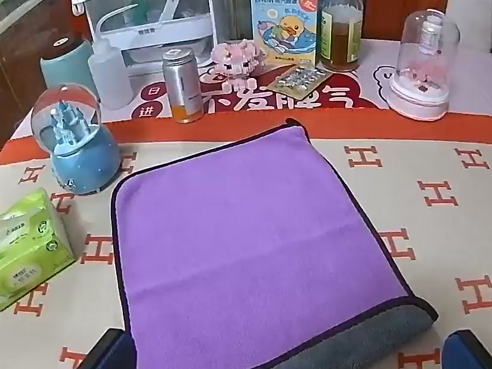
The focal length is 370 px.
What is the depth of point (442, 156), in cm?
50.3
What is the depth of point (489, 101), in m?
0.605
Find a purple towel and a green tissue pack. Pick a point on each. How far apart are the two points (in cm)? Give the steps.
Purple towel: pixel (246, 243), depth ≈ 40.7 cm
Green tissue pack: pixel (16, 252), depth ≈ 33.3 cm
Difference across the image ≈ 25.9 cm
Depth difference = 40.7 − 33.3 = 7.4 cm
Straight-line distance = √(difference across the image² + depth difference²) = √(25.9² + 7.4²) = 26.9 cm
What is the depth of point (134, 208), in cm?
43.8
